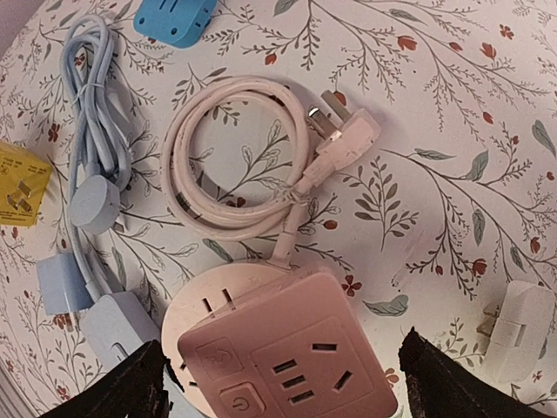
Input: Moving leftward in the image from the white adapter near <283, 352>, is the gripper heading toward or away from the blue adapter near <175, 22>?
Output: toward
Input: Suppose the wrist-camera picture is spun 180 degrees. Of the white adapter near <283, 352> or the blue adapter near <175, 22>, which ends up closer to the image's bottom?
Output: the blue adapter
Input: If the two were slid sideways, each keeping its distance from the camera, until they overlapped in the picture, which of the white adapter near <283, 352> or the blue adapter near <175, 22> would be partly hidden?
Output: the blue adapter
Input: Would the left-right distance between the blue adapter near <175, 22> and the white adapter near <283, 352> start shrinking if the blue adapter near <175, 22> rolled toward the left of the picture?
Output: no
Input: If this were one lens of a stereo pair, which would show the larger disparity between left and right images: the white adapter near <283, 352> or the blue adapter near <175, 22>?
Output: the white adapter
